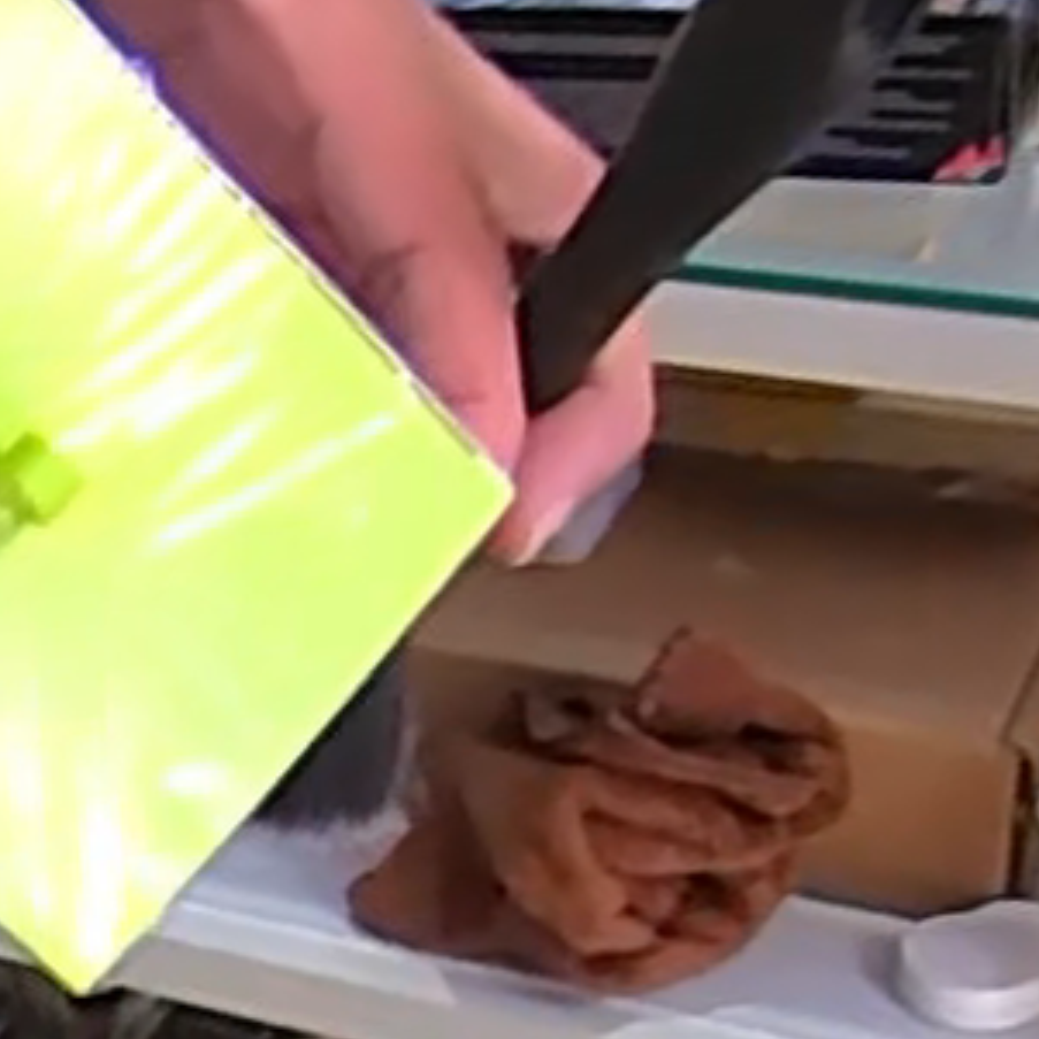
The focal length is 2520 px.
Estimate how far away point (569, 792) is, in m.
0.77
